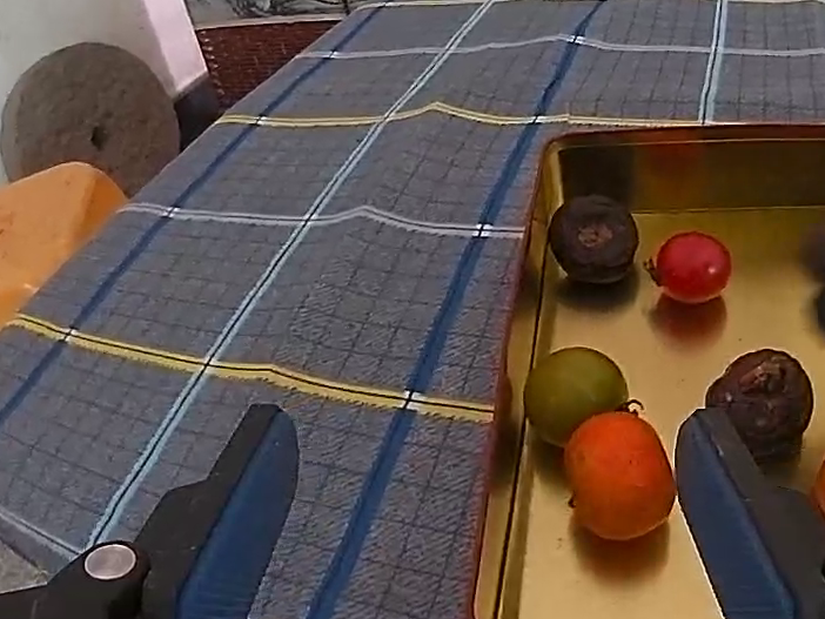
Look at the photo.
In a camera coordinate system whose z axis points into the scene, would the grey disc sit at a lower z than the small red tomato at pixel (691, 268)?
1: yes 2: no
2
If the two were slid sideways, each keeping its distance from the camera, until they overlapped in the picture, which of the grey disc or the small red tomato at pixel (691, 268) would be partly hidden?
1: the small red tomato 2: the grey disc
2
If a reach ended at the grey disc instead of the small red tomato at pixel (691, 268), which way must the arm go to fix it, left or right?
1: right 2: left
1
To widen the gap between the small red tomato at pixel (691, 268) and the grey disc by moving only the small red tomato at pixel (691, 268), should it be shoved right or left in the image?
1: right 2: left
1
